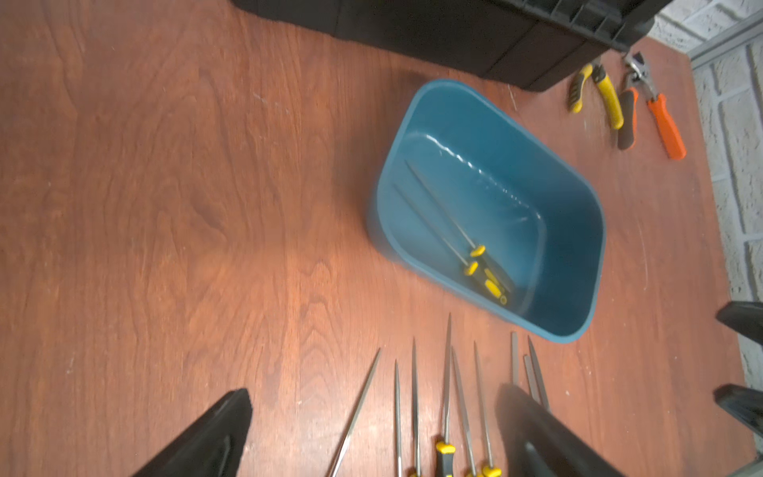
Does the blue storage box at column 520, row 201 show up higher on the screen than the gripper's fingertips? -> Yes.
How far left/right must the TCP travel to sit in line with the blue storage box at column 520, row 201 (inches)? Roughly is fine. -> Maybe 7 inches to the right.
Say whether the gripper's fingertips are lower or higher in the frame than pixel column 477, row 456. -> The gripper's fingertips are higher in the frame.
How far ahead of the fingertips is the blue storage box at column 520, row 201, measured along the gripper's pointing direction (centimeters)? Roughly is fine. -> About 25 centimeters.
